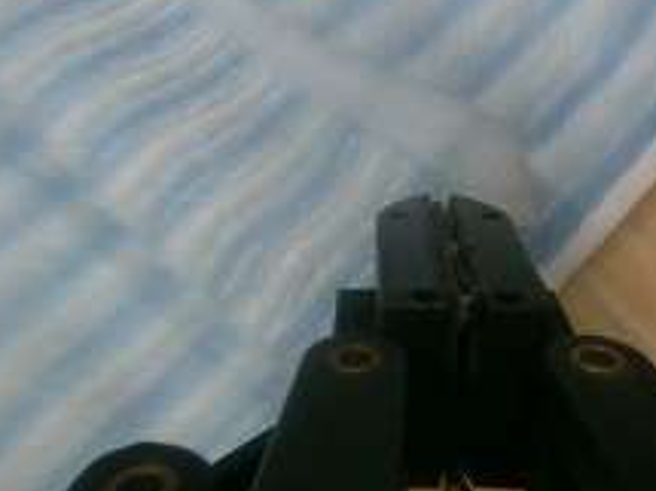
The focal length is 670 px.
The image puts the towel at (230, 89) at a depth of 15.9 cm.
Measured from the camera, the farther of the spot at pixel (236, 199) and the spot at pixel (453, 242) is the spot at pixel (236, 199).
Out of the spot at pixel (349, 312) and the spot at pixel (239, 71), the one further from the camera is the spot at pixel (239, 71).
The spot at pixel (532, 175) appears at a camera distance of 14.9 cm.
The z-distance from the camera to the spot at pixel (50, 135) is 16.3 cm.
